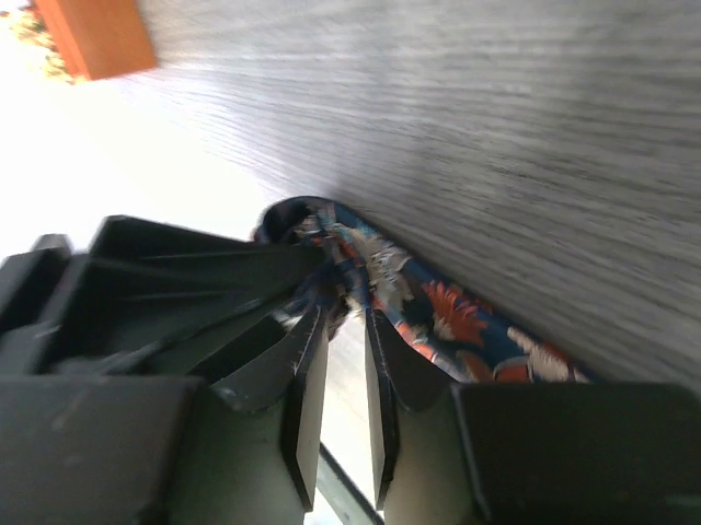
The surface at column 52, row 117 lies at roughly 0.552 m from the camera.
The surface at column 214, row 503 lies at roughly 0.045 m from the camera.
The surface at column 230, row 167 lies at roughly 0.273 m from the camera.
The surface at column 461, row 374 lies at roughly 0.124 m from the camera.
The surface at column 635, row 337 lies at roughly 0.089 m from the camera.
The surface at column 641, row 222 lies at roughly 0.079 m from the camera.
